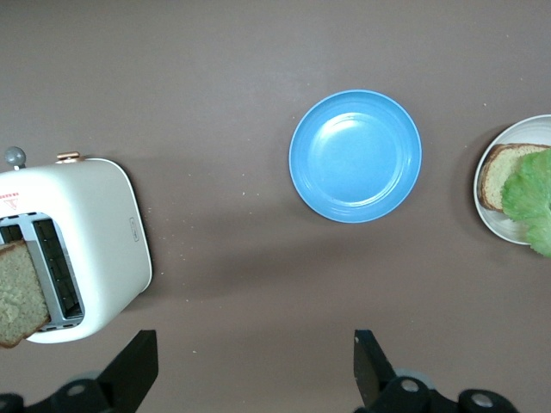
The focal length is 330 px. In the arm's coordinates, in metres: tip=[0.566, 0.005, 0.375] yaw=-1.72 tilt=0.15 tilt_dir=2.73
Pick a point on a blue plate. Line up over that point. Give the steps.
Blue plate: pixel (355, 154)
Where the gripper would land: (281, 193)
Gap right in the picture ≈ 0.114 m
Gap up in the picture ≈ 0.062 m
Picture right, in the arm's axes = (cos(yaw), sin(yaw)) = (cos(-1.72), sin(-1.72)) = (-0.149, -0.989)
Picture up, in the arm's axes = (-sin(yaw), cos(yaw)) = (0.989, -0.149)
Move = gap right · picture right + gap up · picture up = 0.114 · (-0.149, -0.989) + 0.062 · (0.989, -0.149) = (0.044, -0.122) m
Goal = tip + move = (0.566, 0.005) + (0.044, -0.122) = (0.610, -0.117) m
Length of the move = √(0.044² + (-0.122)²) = 0.130 m
Lined up already (within 0.02 m)? 0.130 ≥ 0.02, so no
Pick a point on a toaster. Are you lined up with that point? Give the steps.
Toaster: pixel (71, 206)
Where the gripper would land: (281, 193)
Gap right in the picture ≈ -0.239 m
Gap up in the picture ≈ 0.017 m (measured parallel to the ground, though from here the point appears below the landing spot)
Picture right, in the arm's axes = (cos(yaw), sin(yaw)) = (cos(-1.72), sin(-1.72)) = (-0.149, -0.989)
Picture up, in the arm's axes = (-sin(yaw), cos(yaw)) = (0.989, -0.149)
Move = gap right · picture right + gap up · picture up = -0.239 · (-0.149, -0.989) + 0.017 · (0.989, -0.149) = (0.052, 0.234) m
Goal = tip + move = (0.566, 0.005) + (0.052, 0.234) = (0.618, 0.239) m
Length of the move = √(0.052² + 0.234²) = 0.240 m
Lined up (within 0.02 m)? 0.240 ≥ 0.02, so no
